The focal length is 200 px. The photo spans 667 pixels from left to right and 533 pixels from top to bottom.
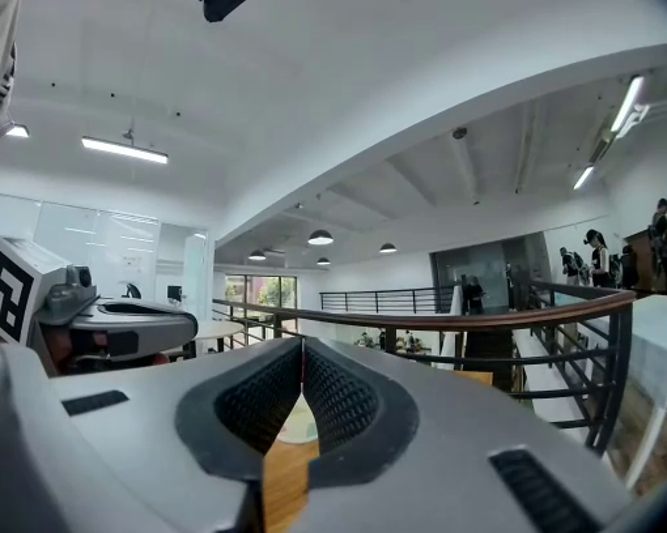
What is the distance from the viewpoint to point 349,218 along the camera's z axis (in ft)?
20.926

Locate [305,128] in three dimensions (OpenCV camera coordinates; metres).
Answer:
(-0.262, -1.438, 1.767)

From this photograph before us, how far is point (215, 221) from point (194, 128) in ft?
5.834

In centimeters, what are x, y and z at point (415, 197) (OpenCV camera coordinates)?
(236.6, -190.2, 532.7)

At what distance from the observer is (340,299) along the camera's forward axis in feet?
27.720

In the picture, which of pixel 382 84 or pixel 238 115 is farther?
pixel 238 115

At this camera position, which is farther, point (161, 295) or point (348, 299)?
point (348, 299)

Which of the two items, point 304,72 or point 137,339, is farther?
point 304,72

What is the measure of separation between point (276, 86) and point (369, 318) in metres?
2.842

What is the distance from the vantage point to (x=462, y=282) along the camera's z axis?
5.948 m

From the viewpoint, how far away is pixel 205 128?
2291mm

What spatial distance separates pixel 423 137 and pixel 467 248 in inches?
233.48

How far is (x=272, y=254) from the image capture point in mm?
6292

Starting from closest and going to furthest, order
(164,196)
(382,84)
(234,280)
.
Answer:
(382,84)
(164,196)
(234,280)

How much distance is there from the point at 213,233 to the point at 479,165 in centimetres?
592.0

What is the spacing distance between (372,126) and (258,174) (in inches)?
70.52

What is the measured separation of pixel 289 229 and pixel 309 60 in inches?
219.12

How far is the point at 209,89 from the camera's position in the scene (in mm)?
1655

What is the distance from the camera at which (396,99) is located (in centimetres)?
111.5

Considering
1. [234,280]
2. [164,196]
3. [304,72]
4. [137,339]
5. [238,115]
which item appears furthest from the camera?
[234,280]

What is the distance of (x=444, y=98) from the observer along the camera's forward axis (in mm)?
906

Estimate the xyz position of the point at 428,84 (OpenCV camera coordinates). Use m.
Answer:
(0.677, -1.171, 0.955)

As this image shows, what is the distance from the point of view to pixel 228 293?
657.4 cm
